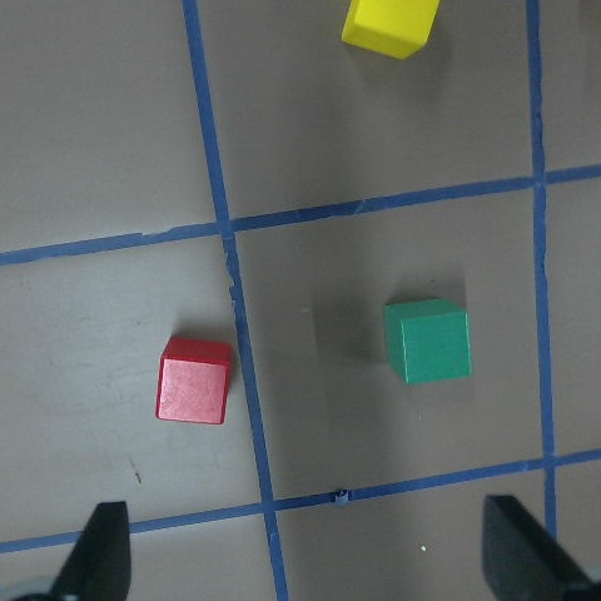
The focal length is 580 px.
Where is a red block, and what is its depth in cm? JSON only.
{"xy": [195, 366], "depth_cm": 40.9}
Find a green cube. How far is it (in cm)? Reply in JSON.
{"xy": [426, 331], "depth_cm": 41.0}
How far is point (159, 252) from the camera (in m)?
0.44
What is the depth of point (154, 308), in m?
0.45
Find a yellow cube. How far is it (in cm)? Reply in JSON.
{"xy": [393, 28], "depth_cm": 36.6}
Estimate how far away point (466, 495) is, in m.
0.49
